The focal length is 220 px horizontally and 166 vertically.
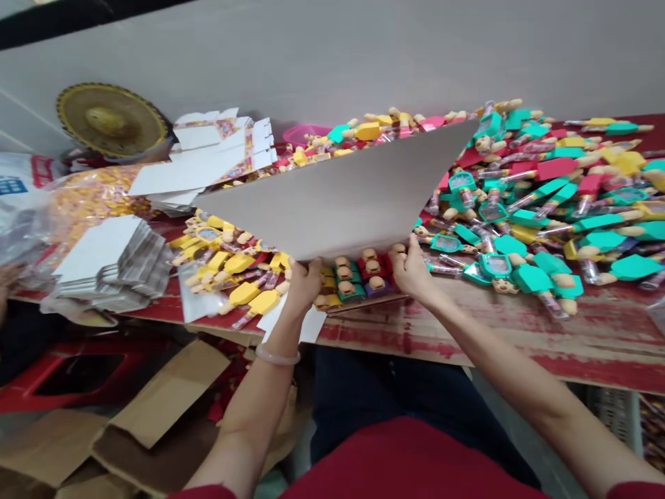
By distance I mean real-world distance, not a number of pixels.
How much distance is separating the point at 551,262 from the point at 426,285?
1.137ft

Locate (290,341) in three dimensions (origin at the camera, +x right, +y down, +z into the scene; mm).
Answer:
(-61, 182, 327)

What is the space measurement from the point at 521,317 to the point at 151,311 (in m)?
0.931

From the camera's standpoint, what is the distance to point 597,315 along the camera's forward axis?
41.2 cm

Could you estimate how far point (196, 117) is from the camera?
93.2cm

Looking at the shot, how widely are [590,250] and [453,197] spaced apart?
0.305 m

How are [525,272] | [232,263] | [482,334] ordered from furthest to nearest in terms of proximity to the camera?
[232,263]
[525,272]
[482,334]

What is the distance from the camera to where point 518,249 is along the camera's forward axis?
1.649 ft

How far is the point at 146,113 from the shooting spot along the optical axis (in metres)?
1.077

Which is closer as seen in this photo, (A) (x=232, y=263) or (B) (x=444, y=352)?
(B) (x=444, y=352)

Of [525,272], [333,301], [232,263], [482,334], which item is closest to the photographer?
[482,334]

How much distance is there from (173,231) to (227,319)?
23.29 inches

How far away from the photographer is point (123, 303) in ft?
1.936

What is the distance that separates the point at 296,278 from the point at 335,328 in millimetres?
232

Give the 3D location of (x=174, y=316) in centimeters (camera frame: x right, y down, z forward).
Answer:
(-42.3, 24.0, 61.3)

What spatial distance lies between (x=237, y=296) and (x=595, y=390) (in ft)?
4.388

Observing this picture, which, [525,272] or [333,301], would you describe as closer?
[333,301]

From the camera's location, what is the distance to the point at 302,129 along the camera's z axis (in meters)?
1.033

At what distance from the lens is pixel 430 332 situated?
0.449 meters

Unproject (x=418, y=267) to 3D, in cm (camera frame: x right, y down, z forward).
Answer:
(14.0, 3.8, 34.4)

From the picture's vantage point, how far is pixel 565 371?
36.9cm

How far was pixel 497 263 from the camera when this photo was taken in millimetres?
475

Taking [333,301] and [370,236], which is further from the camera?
[333,301]
